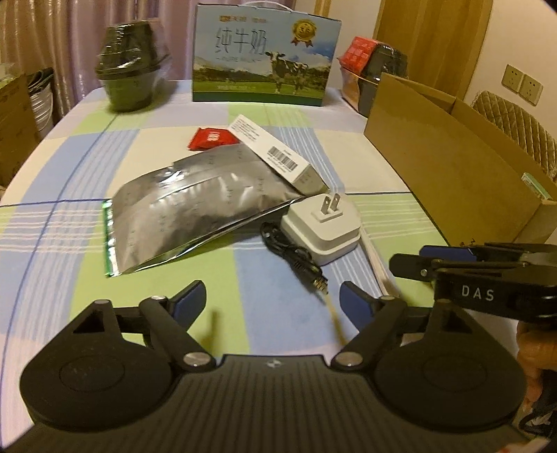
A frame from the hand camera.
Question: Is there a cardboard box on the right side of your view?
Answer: Yes, there is a brown cardboard box on the right.

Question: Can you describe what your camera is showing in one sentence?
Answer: A silvery pouch, a small white box, a white plug-like device and other items lie on a table with a striped cloth, with a cardboard box on the right and black gripper parts in the foreground.

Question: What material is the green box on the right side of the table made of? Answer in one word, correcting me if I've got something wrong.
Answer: Brown

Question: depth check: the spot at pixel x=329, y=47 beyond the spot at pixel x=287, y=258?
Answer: Yep.

